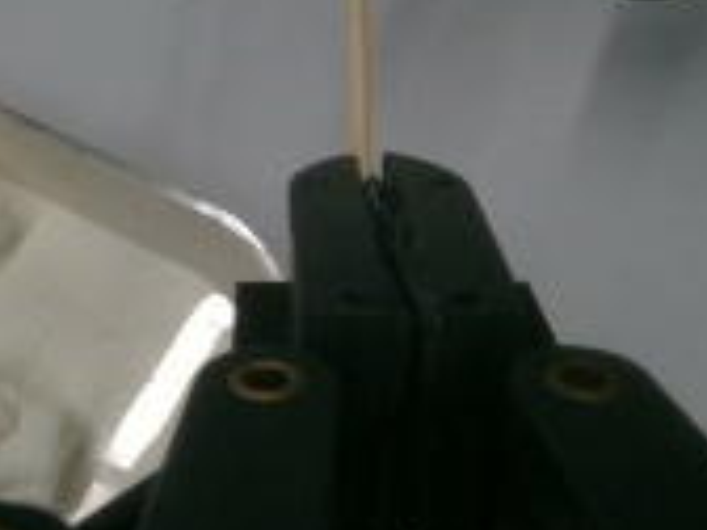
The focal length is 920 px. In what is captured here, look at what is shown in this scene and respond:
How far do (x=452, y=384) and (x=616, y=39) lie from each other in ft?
0.440

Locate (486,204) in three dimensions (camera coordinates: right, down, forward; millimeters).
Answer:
(26, -12, 181)

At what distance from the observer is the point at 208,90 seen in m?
0.186

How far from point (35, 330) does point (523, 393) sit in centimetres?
11.9

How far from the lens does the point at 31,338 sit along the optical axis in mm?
167

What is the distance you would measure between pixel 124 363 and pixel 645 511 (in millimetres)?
122

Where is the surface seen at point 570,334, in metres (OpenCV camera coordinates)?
(0.040, 0.012, 0.174)

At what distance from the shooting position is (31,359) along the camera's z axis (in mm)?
166

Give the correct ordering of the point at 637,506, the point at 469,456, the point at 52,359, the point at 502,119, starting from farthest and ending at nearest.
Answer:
the point at 502,119 → the point at 52,359 → the point at 469,456 → the point at 637,506

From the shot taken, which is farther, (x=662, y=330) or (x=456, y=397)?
(x=662, y=330)

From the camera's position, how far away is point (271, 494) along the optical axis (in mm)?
61

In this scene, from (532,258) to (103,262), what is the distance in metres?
0.082

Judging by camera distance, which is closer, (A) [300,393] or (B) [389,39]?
(A) [300,393]

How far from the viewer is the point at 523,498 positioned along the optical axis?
0.247 feet

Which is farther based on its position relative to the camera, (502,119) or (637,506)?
(502,119)

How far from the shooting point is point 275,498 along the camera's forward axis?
0.200ft

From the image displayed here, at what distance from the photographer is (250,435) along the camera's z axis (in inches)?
2.63

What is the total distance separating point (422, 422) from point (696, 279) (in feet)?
0.369

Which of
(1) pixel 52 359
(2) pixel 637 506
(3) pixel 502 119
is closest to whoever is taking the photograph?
(2) pixel 637 506

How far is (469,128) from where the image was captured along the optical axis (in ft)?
0.609

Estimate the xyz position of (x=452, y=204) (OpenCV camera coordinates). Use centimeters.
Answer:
(1.0, -0.7, 9.9)

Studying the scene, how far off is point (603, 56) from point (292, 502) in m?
0.154

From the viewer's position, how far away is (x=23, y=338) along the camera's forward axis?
0.167m
